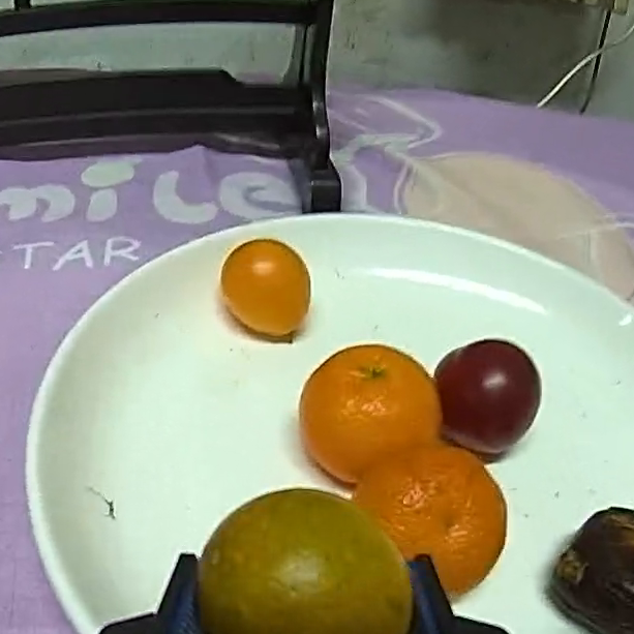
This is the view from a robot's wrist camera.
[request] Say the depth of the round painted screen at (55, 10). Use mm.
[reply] Approximately 282 millimeters
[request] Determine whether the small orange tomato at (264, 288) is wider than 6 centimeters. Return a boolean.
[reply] False
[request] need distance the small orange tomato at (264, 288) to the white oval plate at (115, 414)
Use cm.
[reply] Approximately 7.6 centimeters
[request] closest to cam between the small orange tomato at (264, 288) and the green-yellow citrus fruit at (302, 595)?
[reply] The green-yellow citrus fruit
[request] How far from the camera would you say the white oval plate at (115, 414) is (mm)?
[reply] Approximately 205 millimeters
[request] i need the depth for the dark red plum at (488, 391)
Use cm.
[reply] Approximately 20.2 centimeters
